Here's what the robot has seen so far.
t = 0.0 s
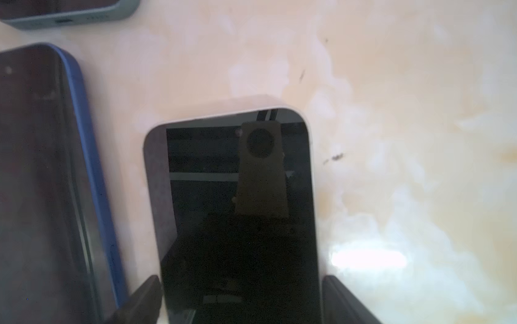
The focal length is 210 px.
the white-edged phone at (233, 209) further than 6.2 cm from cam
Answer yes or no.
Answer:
Yes
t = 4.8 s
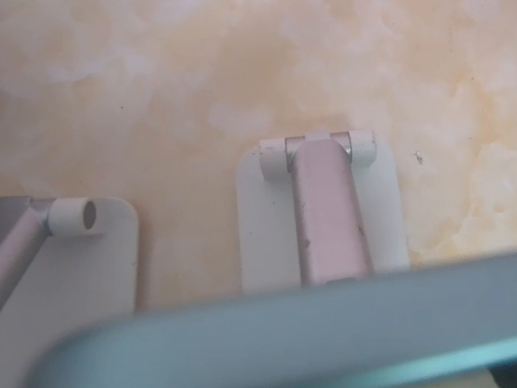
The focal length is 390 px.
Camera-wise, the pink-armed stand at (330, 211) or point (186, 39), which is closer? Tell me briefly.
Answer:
Closer: the pink-armed stand at (330, 211)
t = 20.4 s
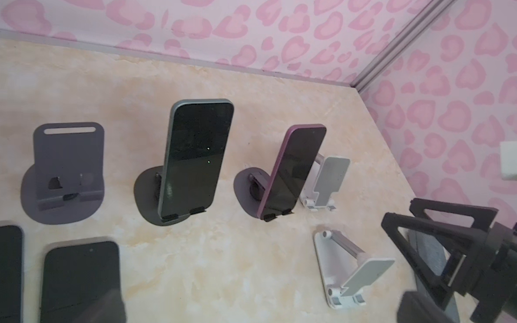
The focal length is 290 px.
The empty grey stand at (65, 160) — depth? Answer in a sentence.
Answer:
It's 29.2 cm away.
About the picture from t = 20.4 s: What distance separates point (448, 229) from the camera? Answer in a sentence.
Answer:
Its depth is about 24.0 cm.
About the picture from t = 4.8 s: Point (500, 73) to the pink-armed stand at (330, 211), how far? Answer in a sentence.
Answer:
I'd say 11.7 cm.
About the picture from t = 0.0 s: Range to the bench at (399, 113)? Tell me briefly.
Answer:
9.4 cm.
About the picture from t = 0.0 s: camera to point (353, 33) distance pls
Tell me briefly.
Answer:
9.2 cm or so.
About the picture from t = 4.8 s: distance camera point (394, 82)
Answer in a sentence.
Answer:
Point (394, 82) sits about 16.8 cm away.
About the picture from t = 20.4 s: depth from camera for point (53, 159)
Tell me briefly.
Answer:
Depth: 28.4 cm.
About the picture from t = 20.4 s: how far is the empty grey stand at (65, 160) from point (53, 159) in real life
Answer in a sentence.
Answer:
My estimate is 1.0 cm.
